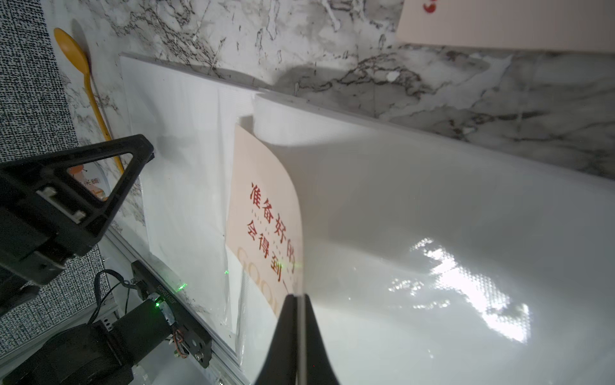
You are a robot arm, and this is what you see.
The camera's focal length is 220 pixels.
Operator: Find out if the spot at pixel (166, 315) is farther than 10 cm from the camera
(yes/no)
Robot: Yes
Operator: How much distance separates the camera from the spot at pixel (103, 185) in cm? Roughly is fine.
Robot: About 35 cm
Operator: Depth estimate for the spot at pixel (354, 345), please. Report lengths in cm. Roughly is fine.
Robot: About 14 cm
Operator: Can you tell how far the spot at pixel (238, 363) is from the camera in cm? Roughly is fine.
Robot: About 27 cm
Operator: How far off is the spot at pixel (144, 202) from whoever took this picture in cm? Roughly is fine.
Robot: About 28 cm
